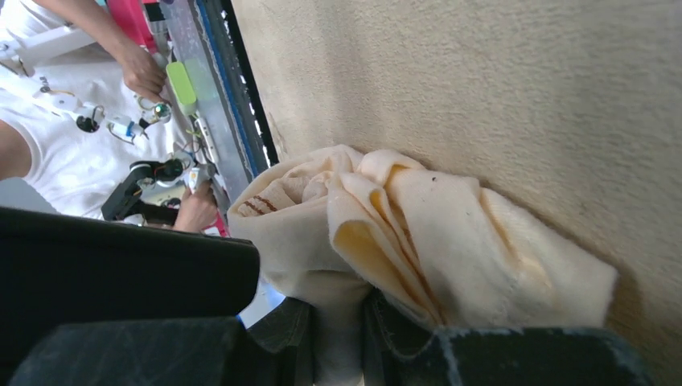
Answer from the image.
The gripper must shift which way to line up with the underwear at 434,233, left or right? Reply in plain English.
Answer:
Right, that's it.
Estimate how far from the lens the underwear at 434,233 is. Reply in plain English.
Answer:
Around 0.076 metres.
